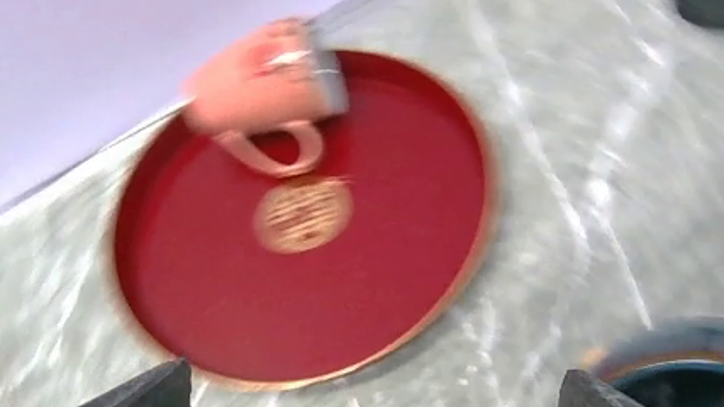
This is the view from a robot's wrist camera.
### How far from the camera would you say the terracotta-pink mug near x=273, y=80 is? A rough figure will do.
495 mm

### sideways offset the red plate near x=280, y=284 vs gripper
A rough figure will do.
left 86 mm

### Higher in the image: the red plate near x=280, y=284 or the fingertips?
the red plate near x=280, y=284

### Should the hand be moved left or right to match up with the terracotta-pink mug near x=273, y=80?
left

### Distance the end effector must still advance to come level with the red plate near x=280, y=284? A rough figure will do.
240 mm

